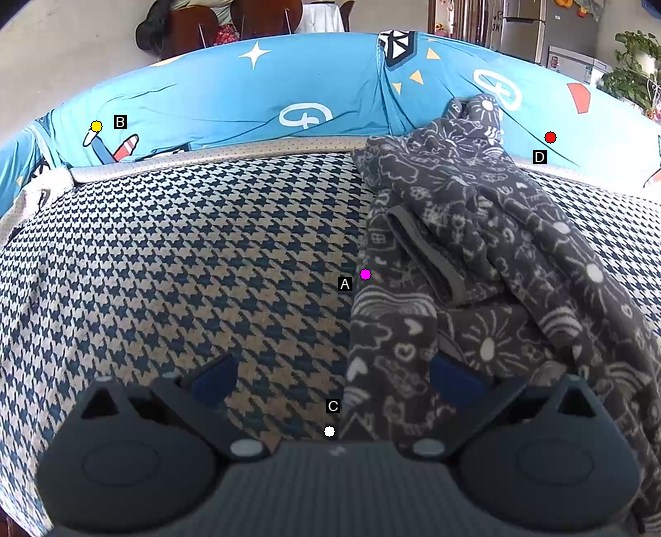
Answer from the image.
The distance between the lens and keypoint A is 226 millimetres.
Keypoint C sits 163 millimetres from the camera.
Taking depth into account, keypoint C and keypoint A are 114 millimetres apart.
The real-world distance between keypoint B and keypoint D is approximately 783 millimetres.
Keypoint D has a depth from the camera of 359 millimetres.
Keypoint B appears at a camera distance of 378 millimetres.
